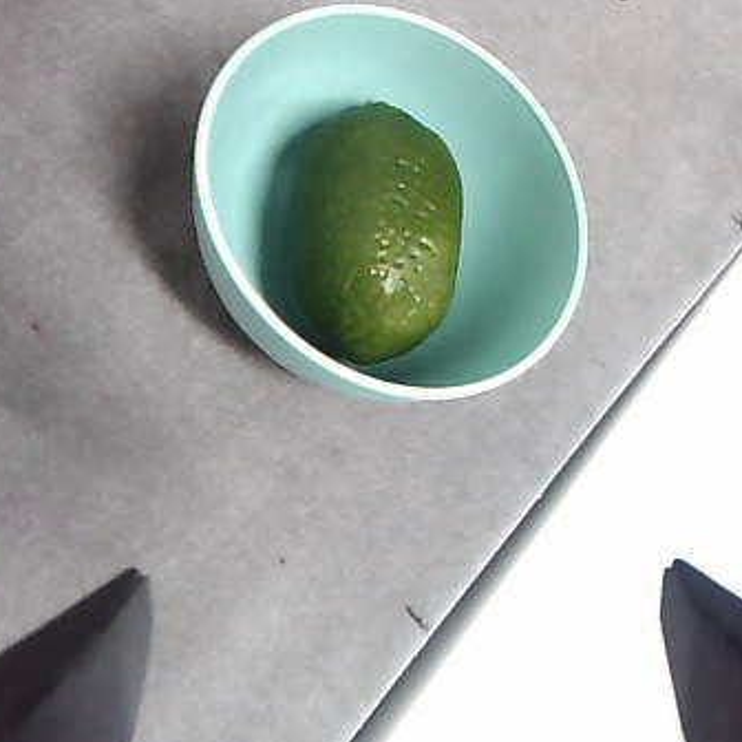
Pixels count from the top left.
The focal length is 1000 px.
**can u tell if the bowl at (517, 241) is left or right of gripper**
Right

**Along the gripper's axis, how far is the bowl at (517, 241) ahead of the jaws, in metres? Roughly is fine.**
Approximately 0.21 m

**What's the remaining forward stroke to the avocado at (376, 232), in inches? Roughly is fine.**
Approximately 7 in

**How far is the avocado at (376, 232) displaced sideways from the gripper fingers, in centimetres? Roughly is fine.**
1 cm to the left

